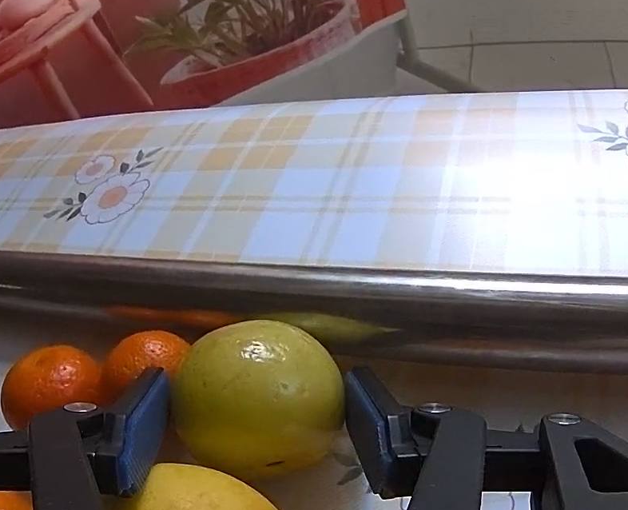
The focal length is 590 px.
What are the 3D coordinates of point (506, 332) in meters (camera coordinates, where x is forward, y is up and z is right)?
(0.158, -0.021, 0.053)

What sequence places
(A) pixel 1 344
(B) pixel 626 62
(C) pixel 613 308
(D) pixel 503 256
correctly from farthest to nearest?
(B) pixel 626 62, (A) pixel 1 344, (D) pixel 503 256, (C) pixel 613 308

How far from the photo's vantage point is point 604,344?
0.147 meters

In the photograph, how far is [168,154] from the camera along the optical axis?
1.029ft

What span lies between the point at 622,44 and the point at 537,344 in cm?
122.3

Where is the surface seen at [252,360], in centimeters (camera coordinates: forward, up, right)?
(13.5, -2.4, -1.4)

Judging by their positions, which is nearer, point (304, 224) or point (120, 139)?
point (304, 224)

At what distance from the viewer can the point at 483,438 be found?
3.63 inches

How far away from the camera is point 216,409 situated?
0.132 meters

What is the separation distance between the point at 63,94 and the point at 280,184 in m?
0.665

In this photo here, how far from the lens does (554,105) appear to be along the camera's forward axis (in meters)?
0.257

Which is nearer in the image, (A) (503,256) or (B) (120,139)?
(A) (503,256)

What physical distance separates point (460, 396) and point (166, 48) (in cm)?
81.2

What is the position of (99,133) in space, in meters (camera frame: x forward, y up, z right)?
(0.360, 0.078, -0.137)

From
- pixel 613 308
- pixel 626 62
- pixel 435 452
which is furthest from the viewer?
pixel 626 62

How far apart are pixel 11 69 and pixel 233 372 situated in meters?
0.777

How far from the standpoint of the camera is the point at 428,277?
6.66 inches

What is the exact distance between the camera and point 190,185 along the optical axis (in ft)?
0.935

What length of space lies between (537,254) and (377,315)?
6.9 centimetres

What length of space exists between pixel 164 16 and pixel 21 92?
0.789 ft

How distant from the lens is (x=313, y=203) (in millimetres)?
251

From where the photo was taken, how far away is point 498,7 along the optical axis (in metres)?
1.128

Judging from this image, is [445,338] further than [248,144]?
No
